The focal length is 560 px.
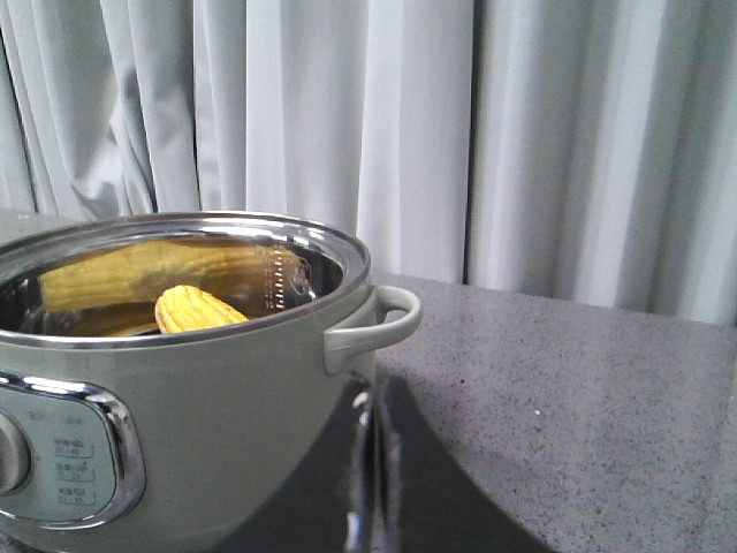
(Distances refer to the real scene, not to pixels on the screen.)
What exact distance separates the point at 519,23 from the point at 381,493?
609mm

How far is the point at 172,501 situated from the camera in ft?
0.863

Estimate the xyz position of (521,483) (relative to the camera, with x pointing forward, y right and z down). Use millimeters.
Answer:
(358, 93, 138)

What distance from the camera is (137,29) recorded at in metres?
0.792

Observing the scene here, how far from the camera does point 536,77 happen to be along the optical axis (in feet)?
2.034

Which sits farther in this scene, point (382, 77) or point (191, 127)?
point (191, 127)

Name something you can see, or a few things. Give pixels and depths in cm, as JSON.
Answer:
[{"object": "yellow corn", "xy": [197, 310], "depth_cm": 37.7}]

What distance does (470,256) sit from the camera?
720mm

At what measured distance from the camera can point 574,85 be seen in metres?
0.641

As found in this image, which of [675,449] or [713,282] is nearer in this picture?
[675,449]

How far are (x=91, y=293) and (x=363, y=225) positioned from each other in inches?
15.45

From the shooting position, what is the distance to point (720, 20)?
1.842 feet

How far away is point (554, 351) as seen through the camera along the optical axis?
20.94 inches

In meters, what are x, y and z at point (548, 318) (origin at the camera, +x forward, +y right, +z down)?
(0.609, 0.189, 0.058)

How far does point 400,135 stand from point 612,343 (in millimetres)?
332

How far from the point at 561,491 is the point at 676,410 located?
0.152 meters

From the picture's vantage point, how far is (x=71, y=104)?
910 millimetres

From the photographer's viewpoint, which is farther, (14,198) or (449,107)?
(14,198)
